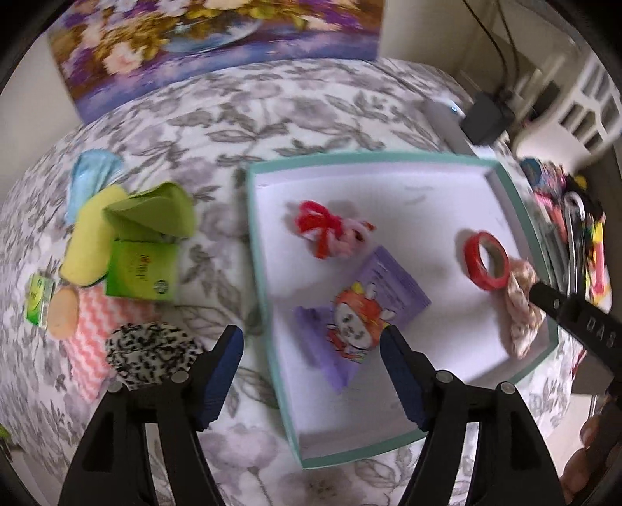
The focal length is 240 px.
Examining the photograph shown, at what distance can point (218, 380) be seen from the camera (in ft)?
0.26

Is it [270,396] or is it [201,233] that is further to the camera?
[201,233]

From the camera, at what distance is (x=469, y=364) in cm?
16.4

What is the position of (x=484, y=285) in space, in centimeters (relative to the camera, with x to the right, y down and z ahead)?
(16.1, 1.7, 17.7)

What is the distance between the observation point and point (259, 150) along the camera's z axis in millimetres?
218

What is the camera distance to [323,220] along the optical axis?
173 millimetres

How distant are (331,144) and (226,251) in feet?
0.49

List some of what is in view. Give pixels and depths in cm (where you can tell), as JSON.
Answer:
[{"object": "pink zigzag cloth", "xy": [97, 319]}, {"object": "green tissue pack", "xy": [142, 269], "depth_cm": 14.8}, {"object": "yellow-green cloth", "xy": [150, 210], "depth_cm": 12.3}, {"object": "leopard-print scrunchie", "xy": [152, 350], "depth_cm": 13.3}, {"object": "flowered tablecloth", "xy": [241, 117], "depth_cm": 23.3}]

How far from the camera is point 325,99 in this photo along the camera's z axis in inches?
9.72

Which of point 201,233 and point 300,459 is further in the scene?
point 201,233

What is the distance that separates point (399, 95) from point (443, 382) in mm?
358

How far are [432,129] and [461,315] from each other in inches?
9.28

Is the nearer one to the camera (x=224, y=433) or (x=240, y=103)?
(x=224, y=433)

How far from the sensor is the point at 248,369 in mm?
163

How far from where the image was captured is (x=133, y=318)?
0.15 metres

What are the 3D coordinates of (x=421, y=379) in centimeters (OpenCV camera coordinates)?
(3.9, 3.9, 7.0)

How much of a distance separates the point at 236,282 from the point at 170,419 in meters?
0.14

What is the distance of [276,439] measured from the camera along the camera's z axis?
0.15 metres
